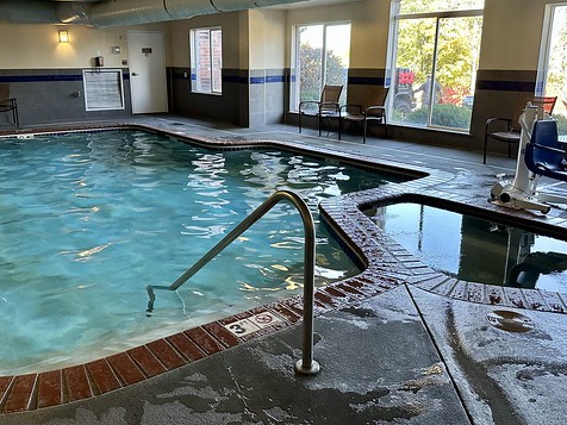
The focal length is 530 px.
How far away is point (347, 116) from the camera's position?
846cm

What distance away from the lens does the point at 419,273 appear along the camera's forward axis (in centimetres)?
313

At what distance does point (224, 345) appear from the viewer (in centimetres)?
227

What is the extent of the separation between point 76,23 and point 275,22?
150 inches

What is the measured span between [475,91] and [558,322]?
18.0ft

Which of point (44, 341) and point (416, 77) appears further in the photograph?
point (416, 77)

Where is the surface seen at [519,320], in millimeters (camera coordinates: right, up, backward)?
(1119, -513, -2576)

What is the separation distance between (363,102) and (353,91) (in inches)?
18.7

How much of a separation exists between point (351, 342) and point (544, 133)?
323 centimetres

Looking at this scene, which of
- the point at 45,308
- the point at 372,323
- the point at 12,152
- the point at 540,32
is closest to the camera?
the point at 372,323

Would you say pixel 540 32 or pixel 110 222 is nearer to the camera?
pixel 110 222

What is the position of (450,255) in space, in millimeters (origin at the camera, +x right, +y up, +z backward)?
(1225, -313, -3946)

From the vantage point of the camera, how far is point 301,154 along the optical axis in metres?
7.61

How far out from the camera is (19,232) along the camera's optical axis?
14.7 feet

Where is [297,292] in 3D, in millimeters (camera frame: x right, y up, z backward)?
(88, -530, -3528)

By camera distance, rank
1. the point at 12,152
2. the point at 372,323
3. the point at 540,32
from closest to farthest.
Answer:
the point at 372,323 → the point at 540,32 → the point at 12,152

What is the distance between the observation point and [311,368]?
208cm

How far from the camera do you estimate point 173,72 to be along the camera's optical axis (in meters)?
12.2

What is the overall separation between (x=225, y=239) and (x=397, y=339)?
0.89 m

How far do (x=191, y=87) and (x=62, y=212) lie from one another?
7231 mm

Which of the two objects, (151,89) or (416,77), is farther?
(151,89)

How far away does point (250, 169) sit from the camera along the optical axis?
6.80m

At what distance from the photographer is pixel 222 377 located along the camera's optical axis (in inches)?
80.3
